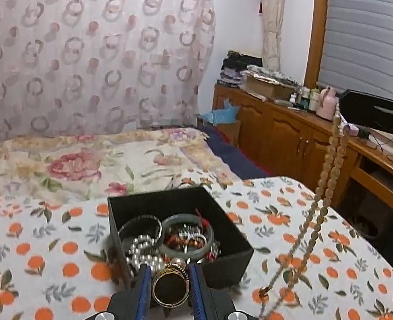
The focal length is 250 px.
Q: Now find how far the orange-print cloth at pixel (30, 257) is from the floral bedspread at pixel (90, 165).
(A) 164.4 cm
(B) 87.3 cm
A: (B)
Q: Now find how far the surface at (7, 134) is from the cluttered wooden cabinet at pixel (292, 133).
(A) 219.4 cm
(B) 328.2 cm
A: (A)
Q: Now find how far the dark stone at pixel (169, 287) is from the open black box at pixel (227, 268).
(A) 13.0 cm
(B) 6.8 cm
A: (A)
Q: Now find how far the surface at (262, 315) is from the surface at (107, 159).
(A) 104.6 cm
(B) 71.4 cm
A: (A)
